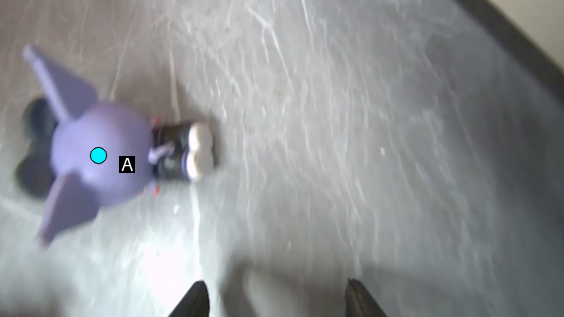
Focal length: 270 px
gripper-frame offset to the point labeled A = Left: 5.4cm; up: 4.7cm; forward: 1.1cm
